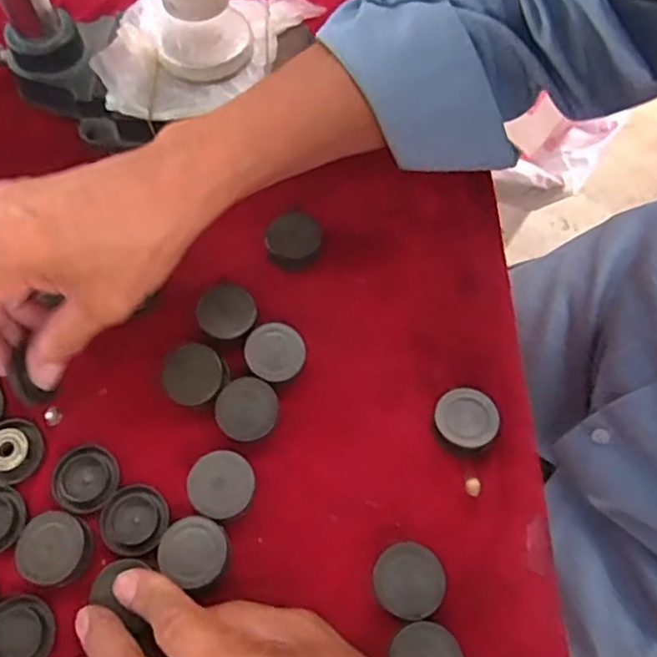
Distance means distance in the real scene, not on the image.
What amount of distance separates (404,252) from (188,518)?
0.639 feet

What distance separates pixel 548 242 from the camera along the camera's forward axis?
50.40 inches

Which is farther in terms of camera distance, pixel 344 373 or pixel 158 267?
pixel 344 373

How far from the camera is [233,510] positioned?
1.071ft

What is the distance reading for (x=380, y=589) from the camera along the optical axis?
312 millimetres

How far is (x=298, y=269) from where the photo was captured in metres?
0.40

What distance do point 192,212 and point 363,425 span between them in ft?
0.48

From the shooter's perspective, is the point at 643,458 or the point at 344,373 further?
the point at 643,458

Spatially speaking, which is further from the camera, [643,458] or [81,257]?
[643,458]

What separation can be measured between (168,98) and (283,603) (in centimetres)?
29.5

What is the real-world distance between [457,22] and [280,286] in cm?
17.2

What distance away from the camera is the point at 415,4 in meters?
0.33

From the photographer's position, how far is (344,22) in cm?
33.7

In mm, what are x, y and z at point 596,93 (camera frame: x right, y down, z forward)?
(154, -136, 381)

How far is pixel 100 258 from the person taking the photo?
288 millimetres

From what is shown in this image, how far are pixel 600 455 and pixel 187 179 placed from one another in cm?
32.9

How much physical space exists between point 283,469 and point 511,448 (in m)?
0.12

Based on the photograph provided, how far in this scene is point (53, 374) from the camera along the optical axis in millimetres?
331

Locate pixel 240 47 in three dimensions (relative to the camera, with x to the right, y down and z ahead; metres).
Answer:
(-0.054, -0.174, 0.401)

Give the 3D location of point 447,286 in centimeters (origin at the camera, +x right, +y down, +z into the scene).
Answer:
(7.1, -2.5, 39.8)

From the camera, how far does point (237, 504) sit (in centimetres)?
32.8

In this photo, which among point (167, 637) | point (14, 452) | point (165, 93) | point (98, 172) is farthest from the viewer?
point (165, 93)

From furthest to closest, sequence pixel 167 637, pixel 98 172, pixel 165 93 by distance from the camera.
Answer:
pixel 165 93 → pixel 98 172 → pixel 167 637
